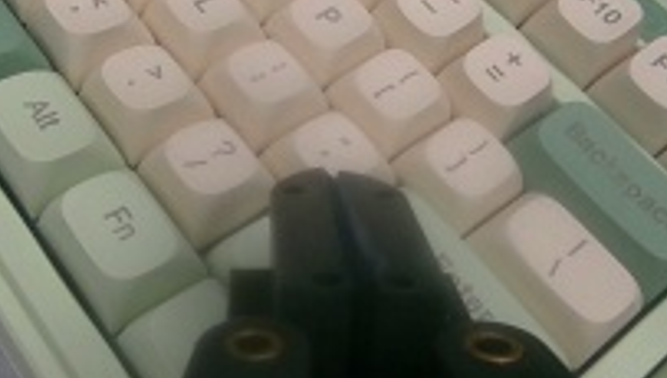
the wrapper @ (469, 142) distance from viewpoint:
No wrapper in this image.
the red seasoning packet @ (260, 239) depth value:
Can't see any red seasoning packet.
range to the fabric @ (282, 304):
No fabric visible.
keys (x, y):
(234, 18)
